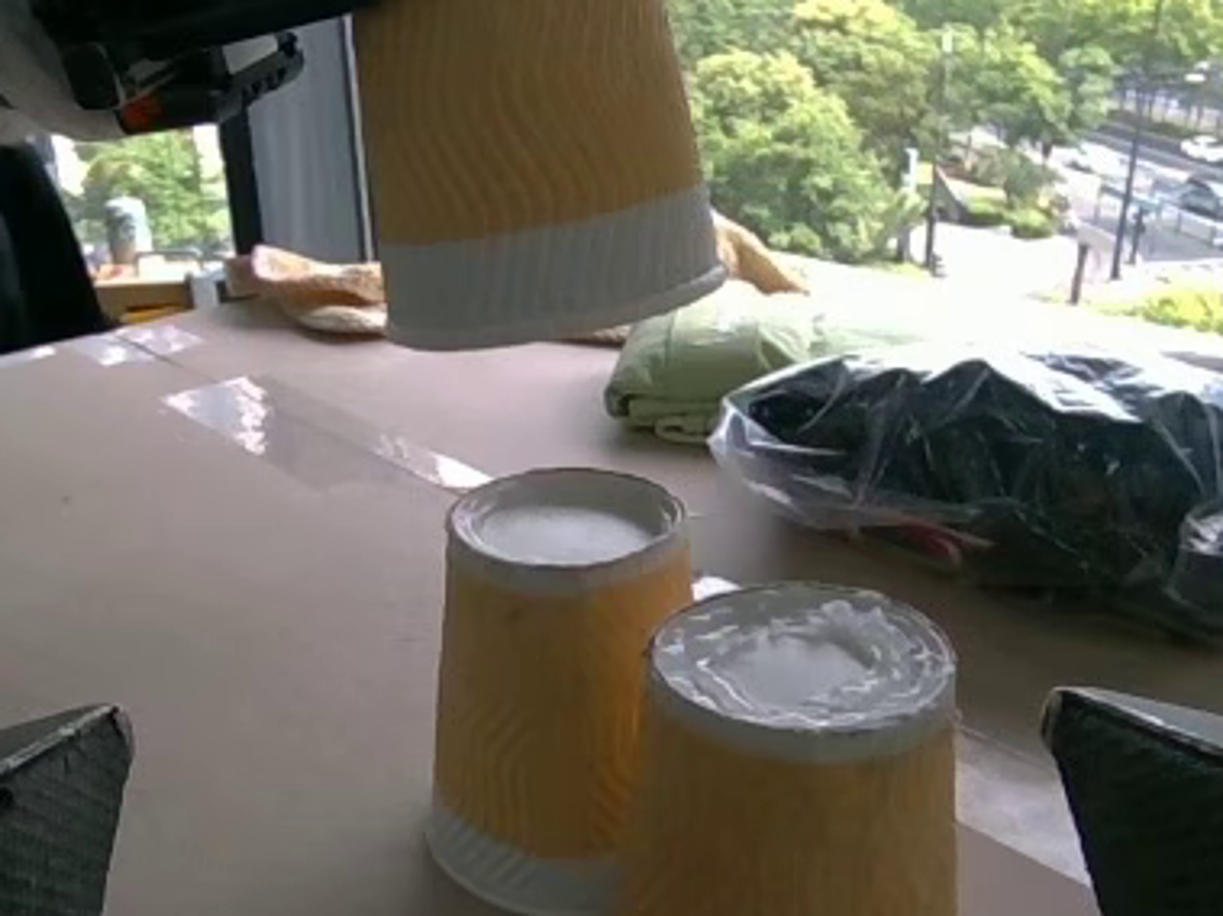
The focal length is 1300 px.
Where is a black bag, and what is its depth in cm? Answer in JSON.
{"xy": [1066, 488], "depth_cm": 37.2}
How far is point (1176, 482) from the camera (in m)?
0.355
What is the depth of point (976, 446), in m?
0.389
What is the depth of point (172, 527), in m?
0.494
